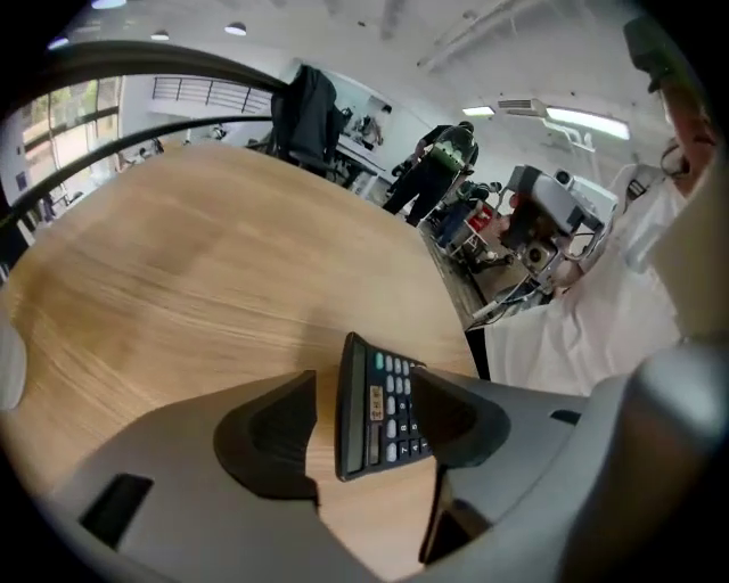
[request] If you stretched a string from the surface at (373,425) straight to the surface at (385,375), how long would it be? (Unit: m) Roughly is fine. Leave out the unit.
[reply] 0.05
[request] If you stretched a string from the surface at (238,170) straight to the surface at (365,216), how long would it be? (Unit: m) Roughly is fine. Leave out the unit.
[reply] 0.35
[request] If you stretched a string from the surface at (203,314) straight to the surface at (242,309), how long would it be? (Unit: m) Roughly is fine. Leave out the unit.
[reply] 0.04
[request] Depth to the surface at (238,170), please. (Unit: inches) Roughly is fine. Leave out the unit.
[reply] 12
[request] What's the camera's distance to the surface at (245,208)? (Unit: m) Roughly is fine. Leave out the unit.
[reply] 0.25
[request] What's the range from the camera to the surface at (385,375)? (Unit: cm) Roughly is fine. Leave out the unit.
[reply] 16
